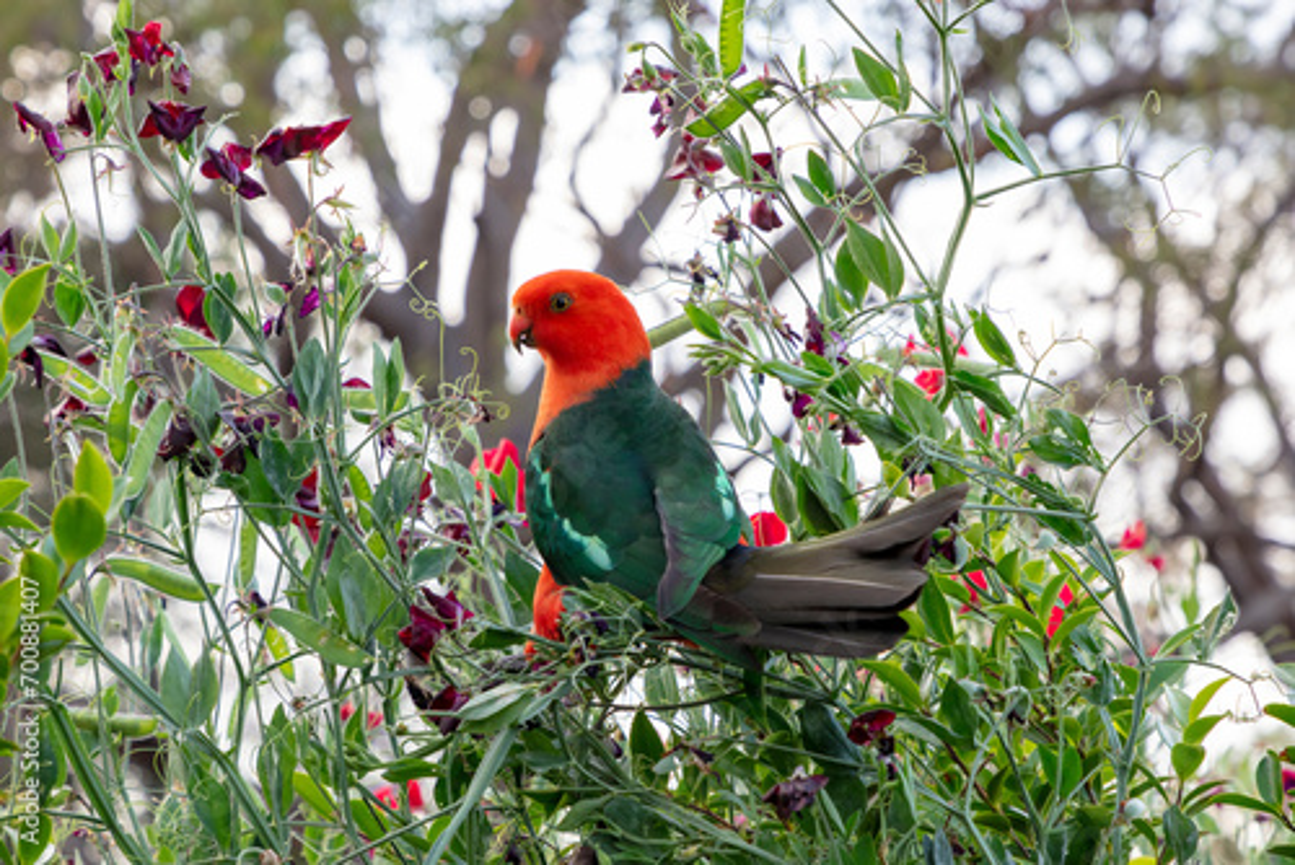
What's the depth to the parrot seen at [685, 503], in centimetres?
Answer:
96.5 centimetres.
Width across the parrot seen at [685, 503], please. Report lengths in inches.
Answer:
4.6 inches.
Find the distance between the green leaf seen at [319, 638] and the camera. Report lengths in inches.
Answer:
32.9 inches.
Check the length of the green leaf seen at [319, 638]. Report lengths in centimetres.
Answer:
4.5 centimetres.
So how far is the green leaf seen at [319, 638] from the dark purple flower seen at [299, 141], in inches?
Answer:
8.4 inches.
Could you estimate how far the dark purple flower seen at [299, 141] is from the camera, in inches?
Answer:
34.1 inches.
